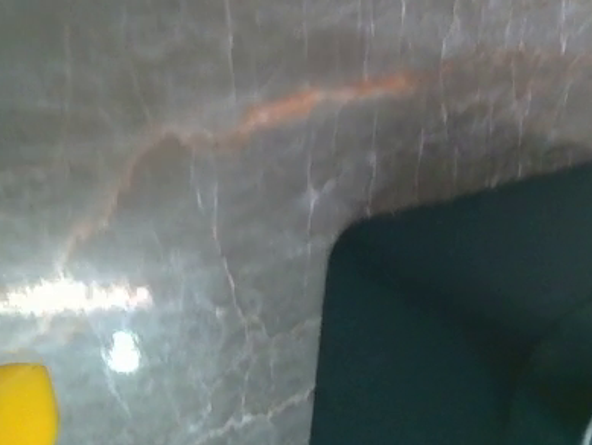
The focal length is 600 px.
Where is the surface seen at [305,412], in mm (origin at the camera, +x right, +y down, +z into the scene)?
(3, 54, 176)

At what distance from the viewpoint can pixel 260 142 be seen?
133mm

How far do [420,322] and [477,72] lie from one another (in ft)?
0.263

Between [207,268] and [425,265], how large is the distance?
0.050 m

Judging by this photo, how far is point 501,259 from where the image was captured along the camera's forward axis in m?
0.143

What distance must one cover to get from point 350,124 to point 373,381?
6.4 centimetres

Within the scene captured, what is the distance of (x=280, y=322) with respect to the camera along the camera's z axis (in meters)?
0.157

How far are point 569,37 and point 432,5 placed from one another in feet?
0.243

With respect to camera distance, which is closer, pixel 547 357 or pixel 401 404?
pixel 547 357

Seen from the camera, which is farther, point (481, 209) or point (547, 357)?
point (481, 209)

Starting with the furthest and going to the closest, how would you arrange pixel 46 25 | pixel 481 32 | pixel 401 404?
pixel 481 32 > pixel 401 404 > pixel 46 25

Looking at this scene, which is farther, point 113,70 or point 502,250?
point 502,250

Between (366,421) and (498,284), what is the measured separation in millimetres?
52

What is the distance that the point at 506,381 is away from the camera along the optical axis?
117mm

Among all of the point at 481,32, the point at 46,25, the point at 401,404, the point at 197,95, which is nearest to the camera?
the point at 46,25

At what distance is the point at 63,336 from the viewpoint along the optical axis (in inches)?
4.76

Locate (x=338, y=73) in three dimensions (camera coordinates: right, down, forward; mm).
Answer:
(10, -35, 140)

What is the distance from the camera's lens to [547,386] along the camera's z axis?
0.362ft

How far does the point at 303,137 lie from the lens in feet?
0.460

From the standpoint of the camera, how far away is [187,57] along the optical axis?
0.115 m

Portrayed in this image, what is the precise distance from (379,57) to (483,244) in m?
0.054

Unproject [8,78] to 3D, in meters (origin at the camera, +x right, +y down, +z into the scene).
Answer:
(-0.047, -0.024, 0.098)

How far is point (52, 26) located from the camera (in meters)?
0.099
